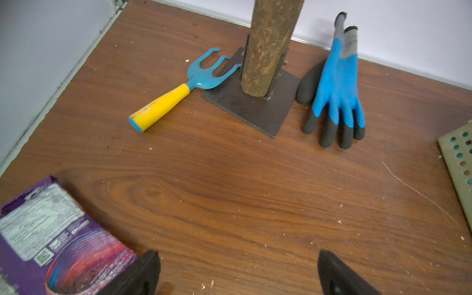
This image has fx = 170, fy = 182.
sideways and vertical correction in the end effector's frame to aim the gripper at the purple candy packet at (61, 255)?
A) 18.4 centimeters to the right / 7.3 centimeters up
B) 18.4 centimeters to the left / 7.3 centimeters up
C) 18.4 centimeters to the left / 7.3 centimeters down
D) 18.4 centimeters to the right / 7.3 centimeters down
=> C) 18.4 centimeters to the left / 7.3 centimeters down
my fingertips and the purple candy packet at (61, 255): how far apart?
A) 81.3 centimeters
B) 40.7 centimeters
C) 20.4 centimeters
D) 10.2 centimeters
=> C) 20.4 centimeters
